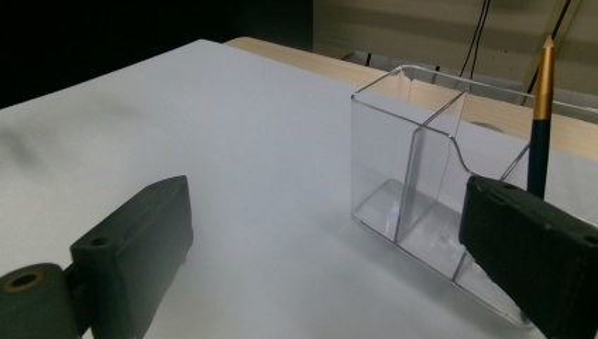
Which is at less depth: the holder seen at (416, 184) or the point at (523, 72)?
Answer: holder seen at (416, 184)
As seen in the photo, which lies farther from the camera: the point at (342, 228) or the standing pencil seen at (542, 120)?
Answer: point at (342, 228)
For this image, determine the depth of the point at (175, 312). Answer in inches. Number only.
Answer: 7.5
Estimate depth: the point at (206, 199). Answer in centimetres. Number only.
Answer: 26.8
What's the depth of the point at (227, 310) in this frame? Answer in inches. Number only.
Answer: 7.5
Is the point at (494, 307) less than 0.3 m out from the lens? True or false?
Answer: true
